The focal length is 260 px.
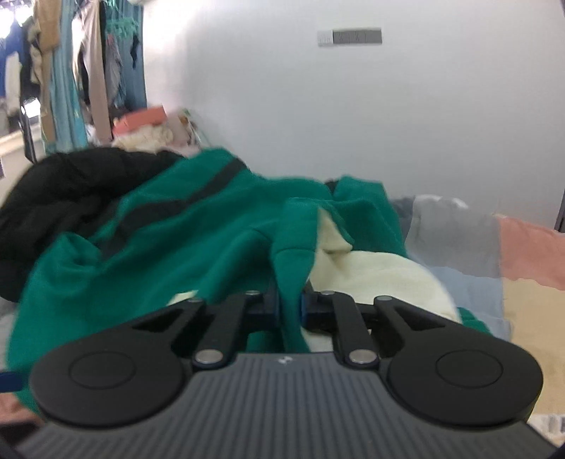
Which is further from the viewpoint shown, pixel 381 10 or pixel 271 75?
pixel 271 75

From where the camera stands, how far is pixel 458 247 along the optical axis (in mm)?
333

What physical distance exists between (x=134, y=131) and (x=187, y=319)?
205.0cm

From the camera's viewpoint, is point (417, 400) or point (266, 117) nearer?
point (417, 400)

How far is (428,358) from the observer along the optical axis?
5.2 cm

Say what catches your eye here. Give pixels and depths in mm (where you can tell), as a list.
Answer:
- patchwork bedspread [523,282]
- white wall [283,106]: 1596 mm

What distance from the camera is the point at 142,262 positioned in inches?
11.18

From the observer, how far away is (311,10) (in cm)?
122.3

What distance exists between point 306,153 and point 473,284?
1.492m

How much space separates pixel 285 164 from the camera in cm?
175.8

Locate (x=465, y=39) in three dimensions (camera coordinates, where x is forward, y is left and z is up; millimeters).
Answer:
(923, -959, 994)

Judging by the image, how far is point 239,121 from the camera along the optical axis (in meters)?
1.777

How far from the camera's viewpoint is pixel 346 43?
124.6cm

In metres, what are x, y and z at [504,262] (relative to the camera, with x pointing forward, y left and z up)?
(0.292, -0.320, -0.058)

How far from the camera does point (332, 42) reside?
1.277 metres

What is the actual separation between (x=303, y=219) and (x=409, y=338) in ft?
0.435

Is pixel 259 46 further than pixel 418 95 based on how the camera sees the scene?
Yes

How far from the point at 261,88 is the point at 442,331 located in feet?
5.942
